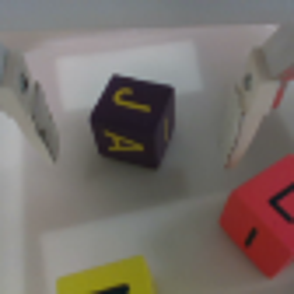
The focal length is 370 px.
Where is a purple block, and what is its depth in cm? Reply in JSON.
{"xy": [138, 120], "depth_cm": 17.7}
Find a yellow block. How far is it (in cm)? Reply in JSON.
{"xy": [110, 281], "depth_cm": 14.4}
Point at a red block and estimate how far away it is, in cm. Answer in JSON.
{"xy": [264, 211], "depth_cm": 15.4}
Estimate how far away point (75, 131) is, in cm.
22.1
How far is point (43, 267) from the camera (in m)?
0.176
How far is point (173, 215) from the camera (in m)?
0.191
